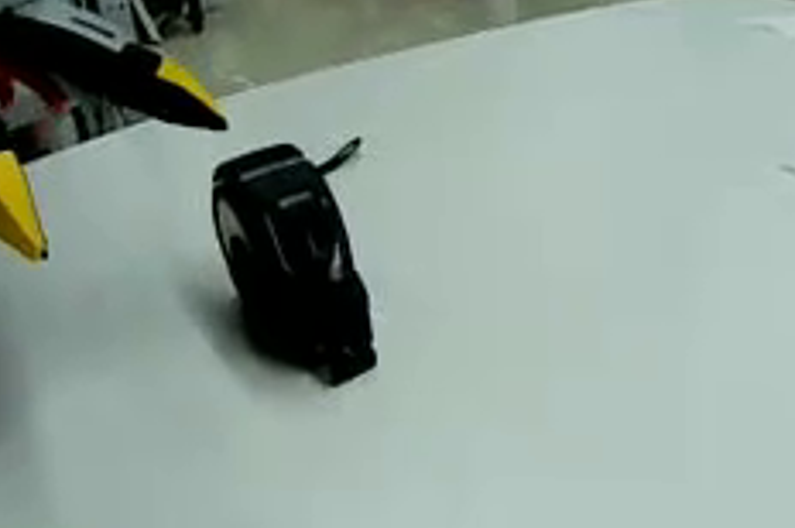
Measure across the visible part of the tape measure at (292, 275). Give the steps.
Real size ≈ 9.9 cm
Edge pixels: (282, 144), (300, 363)
Size in pixels = √((300 − 282)² + (363 − 144)²) = 220 px
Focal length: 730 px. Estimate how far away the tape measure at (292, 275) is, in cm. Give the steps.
Distance from the camera = focal length × real size / size in pixels = 730 × 9.9 / 220 = 32.9 cm
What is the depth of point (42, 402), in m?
0.30
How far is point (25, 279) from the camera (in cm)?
40.3
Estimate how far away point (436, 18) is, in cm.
376.9
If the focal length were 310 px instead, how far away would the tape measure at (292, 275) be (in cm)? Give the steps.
Distance from the camera = focal length × real size / size in pixels = 310 × 9.9 / 220 = 13.9 cm
